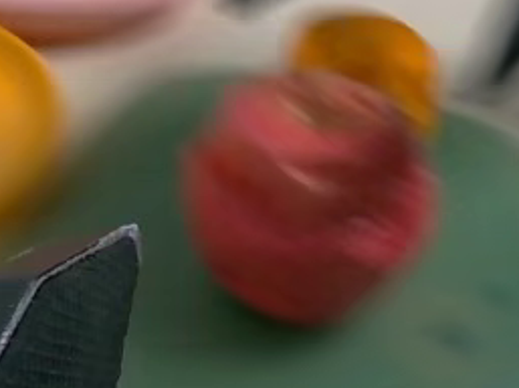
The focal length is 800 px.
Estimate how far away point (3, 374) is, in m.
0.065
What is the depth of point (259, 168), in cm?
22.0
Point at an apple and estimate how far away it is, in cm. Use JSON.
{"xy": [305, 192], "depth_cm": 21.9}
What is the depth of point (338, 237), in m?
0.224
